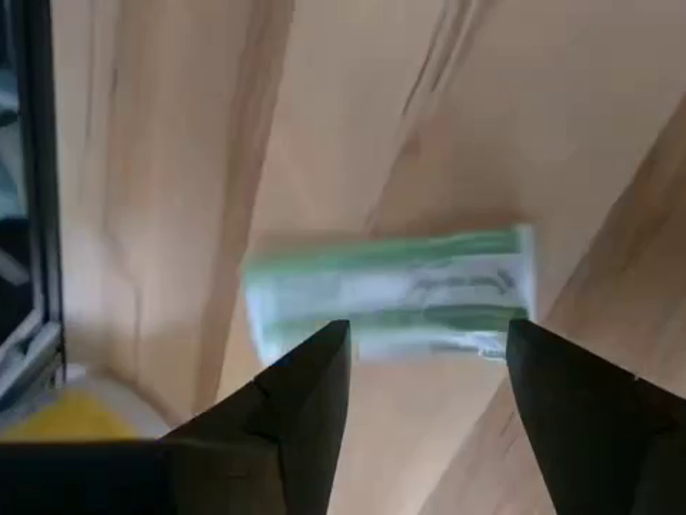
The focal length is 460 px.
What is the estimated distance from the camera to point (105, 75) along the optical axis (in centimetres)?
16.3

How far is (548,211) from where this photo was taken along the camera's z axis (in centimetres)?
10.1

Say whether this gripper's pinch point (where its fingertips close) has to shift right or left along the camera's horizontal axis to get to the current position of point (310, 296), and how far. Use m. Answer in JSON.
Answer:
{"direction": "left", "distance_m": 0.031}

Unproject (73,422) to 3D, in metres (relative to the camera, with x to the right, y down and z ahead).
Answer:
(-0.109, 0.067, 0.199)

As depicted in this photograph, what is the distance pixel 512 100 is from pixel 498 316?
0.052 metres

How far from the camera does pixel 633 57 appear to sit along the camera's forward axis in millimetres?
83

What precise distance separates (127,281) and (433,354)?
131 mm

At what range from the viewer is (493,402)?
0.408 ft

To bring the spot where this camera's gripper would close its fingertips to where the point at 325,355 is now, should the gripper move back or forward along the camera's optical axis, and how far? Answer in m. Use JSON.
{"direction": "back", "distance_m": 0.021}

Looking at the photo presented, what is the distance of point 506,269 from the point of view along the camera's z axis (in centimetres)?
11.0

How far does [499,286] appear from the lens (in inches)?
4.41

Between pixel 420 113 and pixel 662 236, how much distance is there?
0.060 m

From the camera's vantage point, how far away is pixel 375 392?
0.146 metres

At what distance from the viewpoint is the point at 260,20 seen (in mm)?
124

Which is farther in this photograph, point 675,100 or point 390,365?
point 390,365

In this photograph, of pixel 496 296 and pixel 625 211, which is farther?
pixel 496 296

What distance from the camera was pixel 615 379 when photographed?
0.069m

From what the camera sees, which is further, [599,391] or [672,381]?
[672,381]

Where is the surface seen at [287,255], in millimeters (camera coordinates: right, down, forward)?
(-17, -1, 146)

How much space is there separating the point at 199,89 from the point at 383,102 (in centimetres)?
6.2

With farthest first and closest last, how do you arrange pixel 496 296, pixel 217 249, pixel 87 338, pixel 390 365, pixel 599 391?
1. pixel 87 338
2. pixel 217 249
3. pixel 390 365
4. pixel 496 296
5. pixel 599 391

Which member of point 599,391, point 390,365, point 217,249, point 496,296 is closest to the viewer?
point 599,391

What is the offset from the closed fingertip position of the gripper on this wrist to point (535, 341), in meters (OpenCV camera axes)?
(0.016, -0.002, -0.019)

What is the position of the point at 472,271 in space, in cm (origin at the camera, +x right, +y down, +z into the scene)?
(3.3, 0.3, 11.4)

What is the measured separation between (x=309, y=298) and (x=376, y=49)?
0.239ft

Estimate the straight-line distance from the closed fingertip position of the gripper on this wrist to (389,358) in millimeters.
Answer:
34

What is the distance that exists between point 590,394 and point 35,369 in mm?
261
